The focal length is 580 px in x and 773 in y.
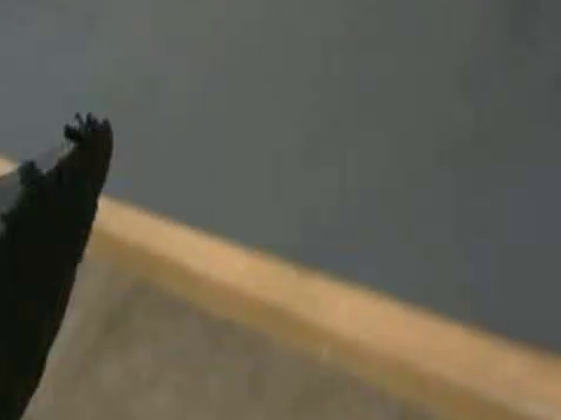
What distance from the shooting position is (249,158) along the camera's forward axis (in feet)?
1.06

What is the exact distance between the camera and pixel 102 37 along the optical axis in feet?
1.36

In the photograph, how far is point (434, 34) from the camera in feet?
1.19

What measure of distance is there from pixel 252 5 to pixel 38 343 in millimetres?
337

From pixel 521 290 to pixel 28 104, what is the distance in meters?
0.31

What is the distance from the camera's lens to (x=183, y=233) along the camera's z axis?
0.988 ft

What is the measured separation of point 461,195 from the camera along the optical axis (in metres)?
0.29

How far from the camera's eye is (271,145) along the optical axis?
0.33 meters

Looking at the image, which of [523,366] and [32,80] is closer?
[523,366]

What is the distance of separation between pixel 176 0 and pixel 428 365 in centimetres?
28.7

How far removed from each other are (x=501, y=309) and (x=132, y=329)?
1023mm

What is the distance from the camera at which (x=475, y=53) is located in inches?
13.66

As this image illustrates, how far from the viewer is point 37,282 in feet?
0.33

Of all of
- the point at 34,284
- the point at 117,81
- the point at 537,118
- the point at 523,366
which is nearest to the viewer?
the point at 34,284

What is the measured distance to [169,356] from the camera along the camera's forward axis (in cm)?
113.4

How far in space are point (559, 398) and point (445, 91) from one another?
15.3cm

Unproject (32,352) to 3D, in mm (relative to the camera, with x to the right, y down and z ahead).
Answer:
(-40, 17, 97)

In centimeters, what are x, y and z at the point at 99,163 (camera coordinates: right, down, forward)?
(-3.8, -0.8, 12.3)

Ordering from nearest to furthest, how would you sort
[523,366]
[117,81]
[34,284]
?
1. [34,284]
2. [523,366]
3. [117,81]

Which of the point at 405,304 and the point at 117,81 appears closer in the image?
the point at 405,304

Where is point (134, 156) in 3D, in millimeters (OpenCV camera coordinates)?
(-85, -24, 338)

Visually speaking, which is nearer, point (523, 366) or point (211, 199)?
point (523, 366)

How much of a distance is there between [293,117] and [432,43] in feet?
0.33
